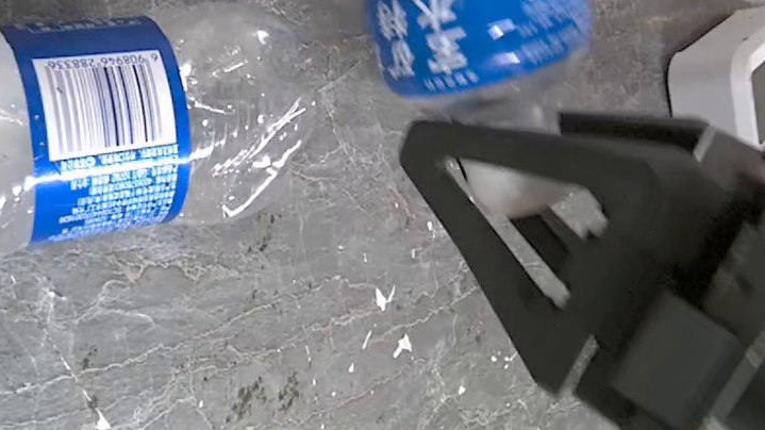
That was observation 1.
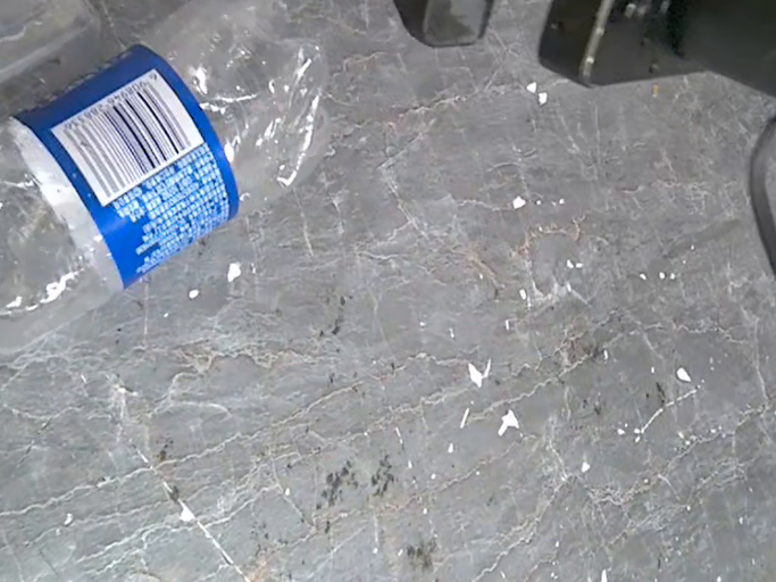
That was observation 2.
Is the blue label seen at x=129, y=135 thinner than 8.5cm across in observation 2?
Yes.
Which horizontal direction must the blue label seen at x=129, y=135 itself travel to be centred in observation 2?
right
